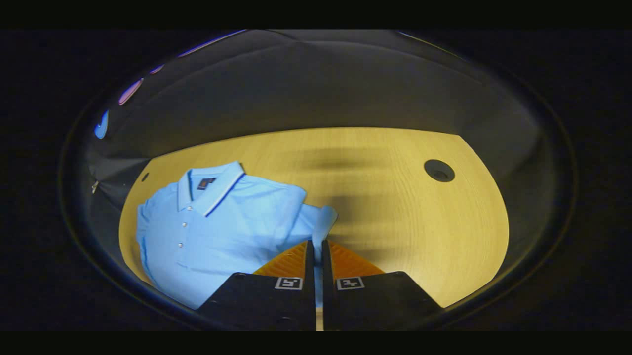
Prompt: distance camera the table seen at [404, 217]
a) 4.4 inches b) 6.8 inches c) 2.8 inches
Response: b

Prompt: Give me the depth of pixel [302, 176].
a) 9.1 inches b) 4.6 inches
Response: a

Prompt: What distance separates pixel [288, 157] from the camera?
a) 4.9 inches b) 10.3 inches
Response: b

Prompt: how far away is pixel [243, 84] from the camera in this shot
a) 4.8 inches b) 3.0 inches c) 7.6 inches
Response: c

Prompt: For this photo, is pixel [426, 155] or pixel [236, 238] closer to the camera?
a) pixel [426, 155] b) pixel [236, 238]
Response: b

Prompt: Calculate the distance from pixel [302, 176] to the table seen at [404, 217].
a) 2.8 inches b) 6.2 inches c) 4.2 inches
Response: b

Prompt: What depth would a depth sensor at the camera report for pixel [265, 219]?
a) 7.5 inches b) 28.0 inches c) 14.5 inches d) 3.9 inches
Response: a

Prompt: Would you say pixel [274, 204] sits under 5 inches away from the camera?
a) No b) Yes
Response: a

